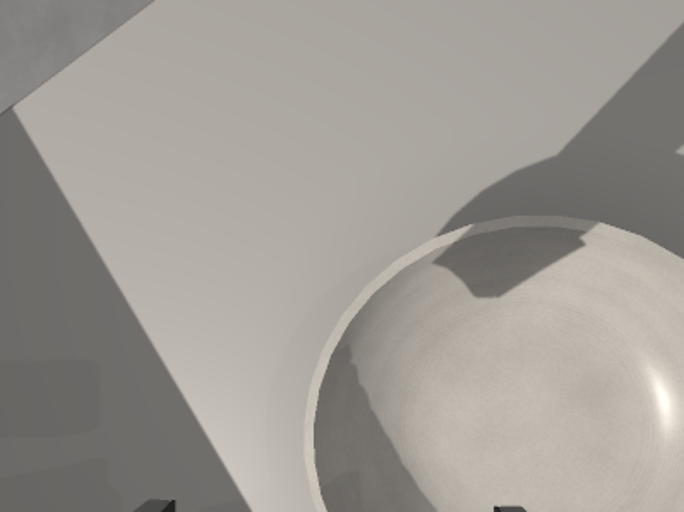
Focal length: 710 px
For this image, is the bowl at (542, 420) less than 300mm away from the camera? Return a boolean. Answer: true
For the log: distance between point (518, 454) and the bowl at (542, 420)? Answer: 14mm
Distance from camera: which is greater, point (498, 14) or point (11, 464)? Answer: point (11, 464)
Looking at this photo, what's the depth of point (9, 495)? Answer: 264mm
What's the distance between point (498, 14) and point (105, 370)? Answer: 180mm
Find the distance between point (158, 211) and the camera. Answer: 250mm
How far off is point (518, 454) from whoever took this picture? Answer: 223mm
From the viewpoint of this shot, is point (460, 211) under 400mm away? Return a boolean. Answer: true
